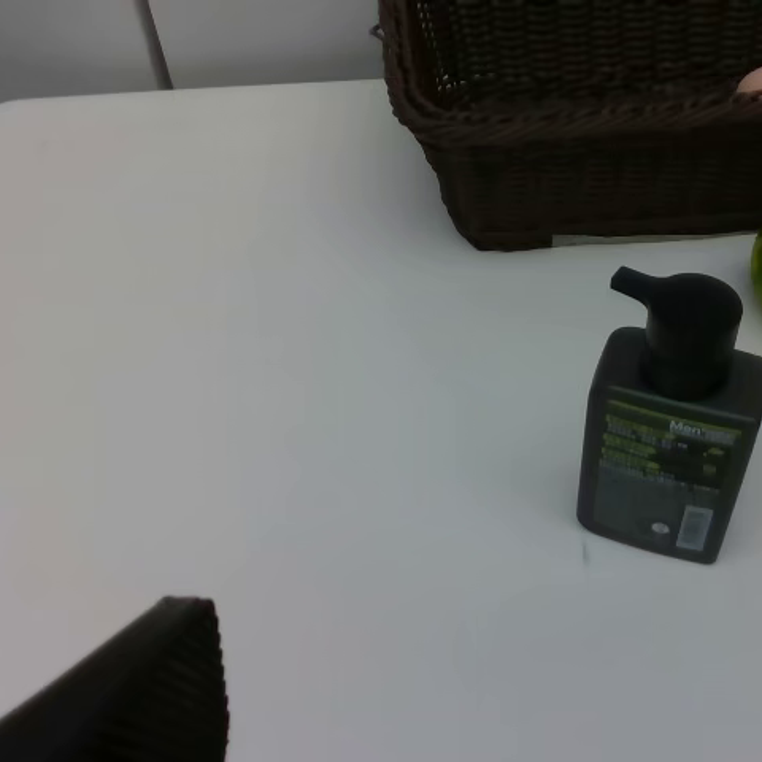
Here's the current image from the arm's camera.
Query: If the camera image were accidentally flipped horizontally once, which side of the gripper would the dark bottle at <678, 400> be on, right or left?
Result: left
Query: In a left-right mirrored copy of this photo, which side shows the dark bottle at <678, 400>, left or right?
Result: left
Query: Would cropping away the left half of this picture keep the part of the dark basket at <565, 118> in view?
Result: yes
